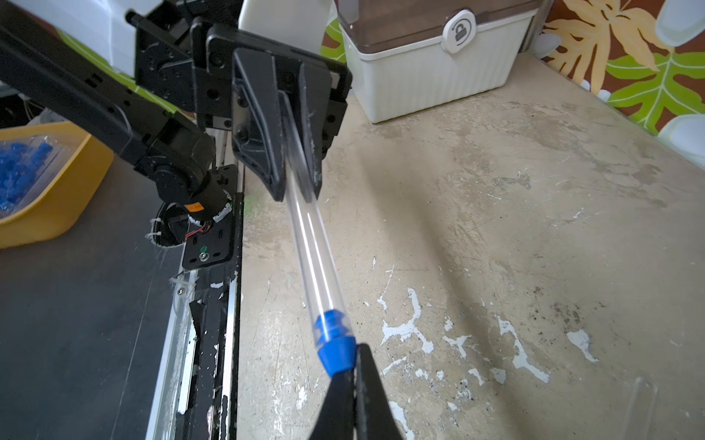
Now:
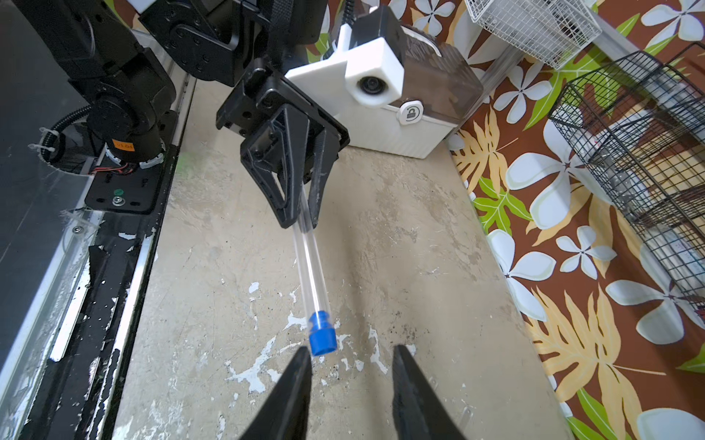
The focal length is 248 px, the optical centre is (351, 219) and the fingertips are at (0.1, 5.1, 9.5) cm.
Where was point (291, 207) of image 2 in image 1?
[277, 170]
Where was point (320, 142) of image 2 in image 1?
[301, 82]
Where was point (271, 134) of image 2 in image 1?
[239, 99]
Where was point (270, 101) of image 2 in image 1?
[218, 56]
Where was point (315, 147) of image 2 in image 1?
[300, 93]
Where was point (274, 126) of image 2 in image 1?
[237, 87]
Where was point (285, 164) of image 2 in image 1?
[259, 125]
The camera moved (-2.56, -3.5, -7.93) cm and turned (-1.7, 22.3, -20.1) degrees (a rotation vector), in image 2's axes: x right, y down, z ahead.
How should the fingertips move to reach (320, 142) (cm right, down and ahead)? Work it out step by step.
Same point in image 1: (301, 82)
Lens distortion: small
Corrected for the turn = (301, 82) rotated by (1.7, -22.3, 20.1) degrees = (250, 25)
Parallax in y = 25 − 142 = -117 px
Pixels from centre = 25 − 219 = -194 px
Depth = (focal length × move down − pixels from centre × move ahead) / parallax = (248 × (-3.5) − (-194) × (-7.93)) / (-117) = (-868 − 1538.42) / (-117) = -2406.42 / (-117) = 20.6 cm
Right of the camera ≈ -2.6 cm
Down from the camera ≈ -5.9 cm
From the fingertips = (right, down, depth) − fingertips = (-2.6, -5.9, 20.6) − (0.1, 5.1, 9.5) = (-2.7, -11.0, 11.1) cm
Between the fingers? no
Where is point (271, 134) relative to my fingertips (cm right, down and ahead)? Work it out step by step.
Same point in image 1: (239, 99)
Lens distortion: small
Corrected for the turn = (239, 99) rotated by (1.7, -22.3, 20.1) degrees = (161, -5)
Parallax in y = -5 − 134 = -139 px
Pixels from centre = -5 − 219 = -224 px
Depth = (focal length × move down − pixels from centre × move ahead) / parallax = (248 × (-3.5) − (-224) × (-7.93)) / (-139) = (-868 − 1776.32) / (-139) = -2644.32 / (-139) = 19.0 cm
Right of the camera ≈ -6.2 cm
Down from the camera ≈ -6.1 cm
From the fingertips = (right, down, depth) − fingertips = (-6.2, -6.1, 19.0) − (0.1, 5.1, 9.5) = (-6.3, -11.2, 9.5) cm
Between the fingers? no
